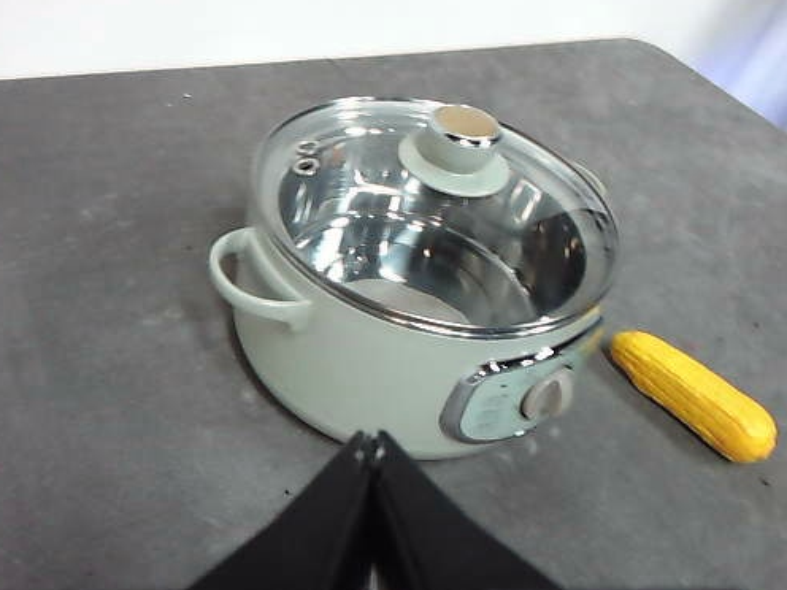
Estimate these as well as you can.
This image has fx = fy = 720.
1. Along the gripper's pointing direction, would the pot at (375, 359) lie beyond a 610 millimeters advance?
nope
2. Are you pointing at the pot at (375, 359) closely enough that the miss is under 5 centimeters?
nope
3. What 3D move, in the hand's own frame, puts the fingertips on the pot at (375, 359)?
right by 3 millimeters / down by 93 millimeters / forward by 248 millimeters
